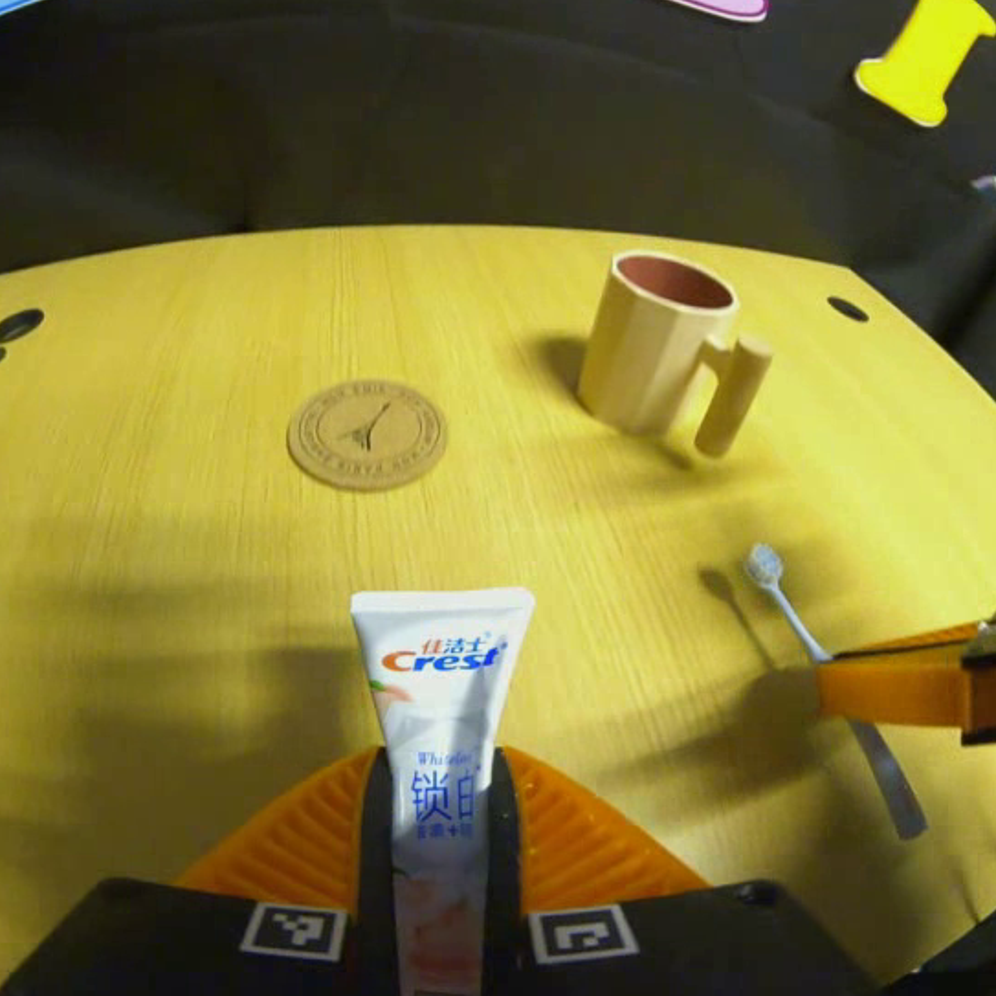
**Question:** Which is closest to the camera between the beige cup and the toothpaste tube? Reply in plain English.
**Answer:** In the comparison between the beige cup and the toothpaste tube, the closer to the camera is the toothpaste tube.

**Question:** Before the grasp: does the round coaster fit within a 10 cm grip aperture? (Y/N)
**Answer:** Y

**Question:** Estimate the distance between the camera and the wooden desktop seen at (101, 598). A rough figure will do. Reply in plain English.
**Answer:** The wooden desktop has a depth from the camera of 24 cm.

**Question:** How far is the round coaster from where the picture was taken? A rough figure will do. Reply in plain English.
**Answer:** The round coaster is at a depth of 32 cm.

